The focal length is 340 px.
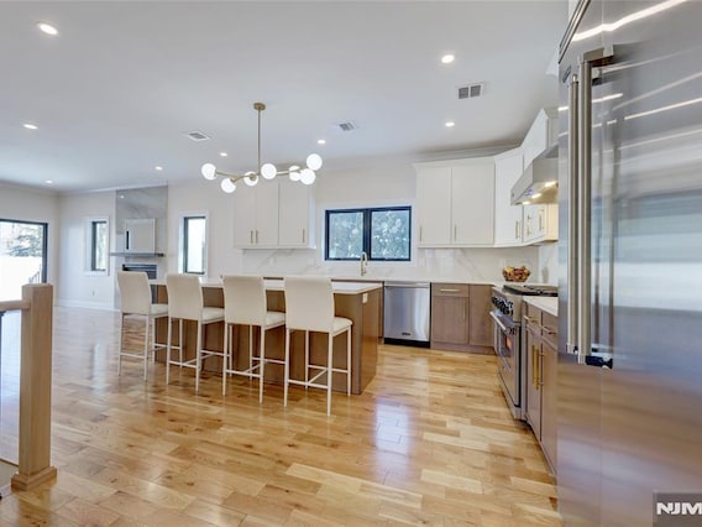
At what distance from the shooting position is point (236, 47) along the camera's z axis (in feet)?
8.54

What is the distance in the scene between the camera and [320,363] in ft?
10.3

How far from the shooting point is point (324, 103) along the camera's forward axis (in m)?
3.57

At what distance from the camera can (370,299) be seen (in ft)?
10.9

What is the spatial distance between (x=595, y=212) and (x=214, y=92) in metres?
3.42

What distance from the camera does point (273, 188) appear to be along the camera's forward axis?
5.77 meters

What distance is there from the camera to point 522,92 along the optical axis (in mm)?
3396

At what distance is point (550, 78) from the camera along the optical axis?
3.17 m

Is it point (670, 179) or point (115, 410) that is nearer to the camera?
point (670, 179)

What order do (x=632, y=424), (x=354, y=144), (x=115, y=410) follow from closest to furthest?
(x=632, y=424) → (x=115, y=410) → (x=354, y=144)

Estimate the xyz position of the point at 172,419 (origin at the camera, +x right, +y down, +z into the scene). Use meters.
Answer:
(-1.29, 1.12, 2.42)

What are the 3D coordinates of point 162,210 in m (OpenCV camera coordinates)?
(-3.98, -1.10, 7.09)

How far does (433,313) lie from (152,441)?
3487 mm

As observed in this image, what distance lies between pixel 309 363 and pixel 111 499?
5.76ft

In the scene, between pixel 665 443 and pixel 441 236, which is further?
pixel 441 236

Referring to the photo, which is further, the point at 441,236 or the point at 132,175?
the point at 132,175

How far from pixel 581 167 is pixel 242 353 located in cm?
321

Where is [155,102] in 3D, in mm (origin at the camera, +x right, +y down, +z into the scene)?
(-2047, -1680, 3505)

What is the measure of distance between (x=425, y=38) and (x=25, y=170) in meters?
7.43

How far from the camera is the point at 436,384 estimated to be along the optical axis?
332 cm

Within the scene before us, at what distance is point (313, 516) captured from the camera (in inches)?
61.0

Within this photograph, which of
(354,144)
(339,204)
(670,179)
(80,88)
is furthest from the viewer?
(339,204)

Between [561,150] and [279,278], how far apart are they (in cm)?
464
